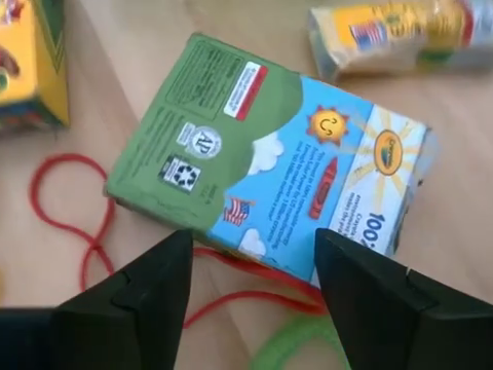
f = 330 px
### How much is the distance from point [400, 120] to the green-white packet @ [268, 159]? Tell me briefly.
Roughly 2.0 inches.

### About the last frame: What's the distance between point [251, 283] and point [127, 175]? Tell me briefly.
Approximately 2.5 inches.

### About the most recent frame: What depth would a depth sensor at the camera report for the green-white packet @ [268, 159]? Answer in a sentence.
I'd say 4.6 inches.

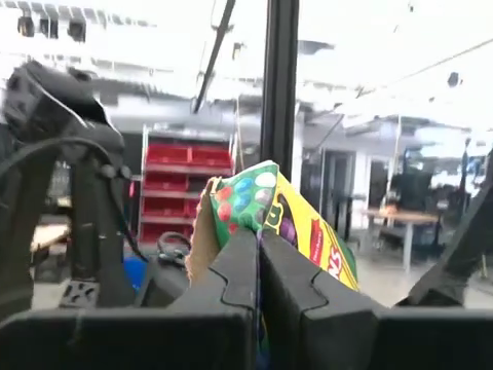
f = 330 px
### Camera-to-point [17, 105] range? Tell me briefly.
Roughly 12.0 inches from the viewpoint.

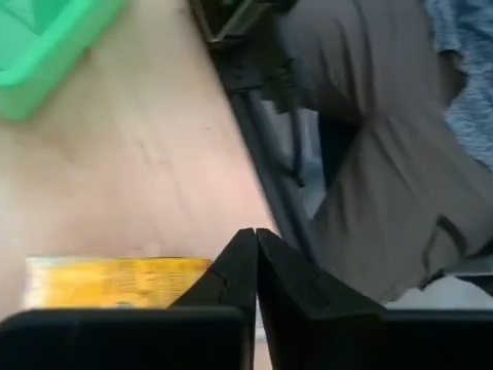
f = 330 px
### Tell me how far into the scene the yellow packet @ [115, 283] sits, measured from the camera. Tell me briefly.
4.3 inches.

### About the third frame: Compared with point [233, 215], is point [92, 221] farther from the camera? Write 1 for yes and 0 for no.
0

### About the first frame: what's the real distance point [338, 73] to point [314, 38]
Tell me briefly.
About 0.8 inches, straight-line.

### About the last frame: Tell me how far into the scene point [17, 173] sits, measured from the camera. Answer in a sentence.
It's 4.8 inches away.

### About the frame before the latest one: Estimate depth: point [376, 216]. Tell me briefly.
Around 191.3 inches.

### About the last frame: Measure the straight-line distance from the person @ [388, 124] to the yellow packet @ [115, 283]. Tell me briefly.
Approximately 19.7 inches.

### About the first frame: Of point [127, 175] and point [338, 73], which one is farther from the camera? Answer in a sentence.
That would be point [338, 73].

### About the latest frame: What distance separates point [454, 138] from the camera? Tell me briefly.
Roughly 20.4 inches.

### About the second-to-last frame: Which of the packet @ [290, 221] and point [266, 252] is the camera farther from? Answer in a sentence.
I'd go with the packet @ [290, 221].

